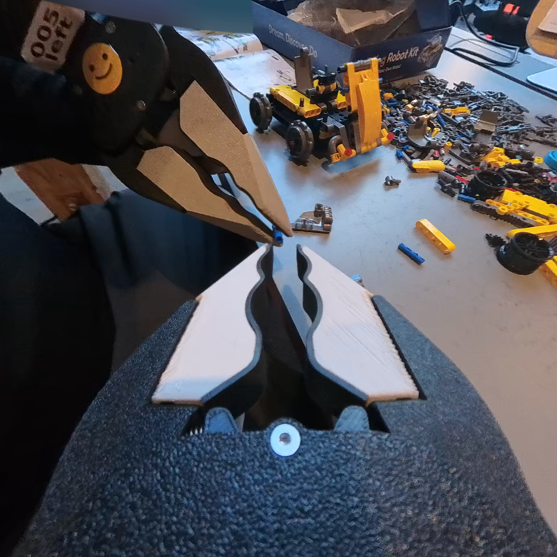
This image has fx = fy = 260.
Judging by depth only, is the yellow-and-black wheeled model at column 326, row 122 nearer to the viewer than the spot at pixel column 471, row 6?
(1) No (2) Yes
(2) Yes
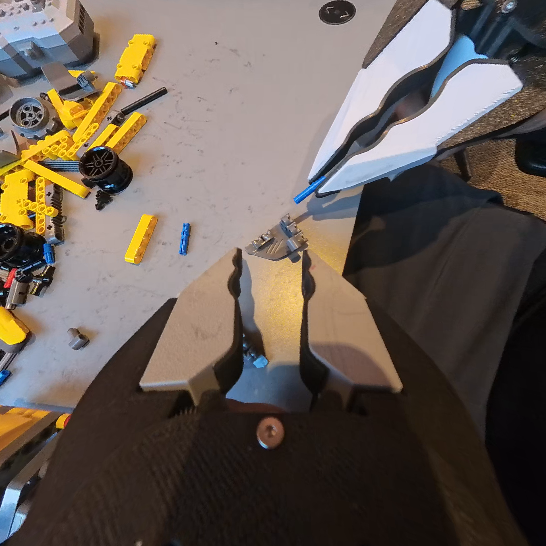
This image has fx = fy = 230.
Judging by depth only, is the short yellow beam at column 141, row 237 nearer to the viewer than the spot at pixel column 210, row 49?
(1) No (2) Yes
(2) Yes
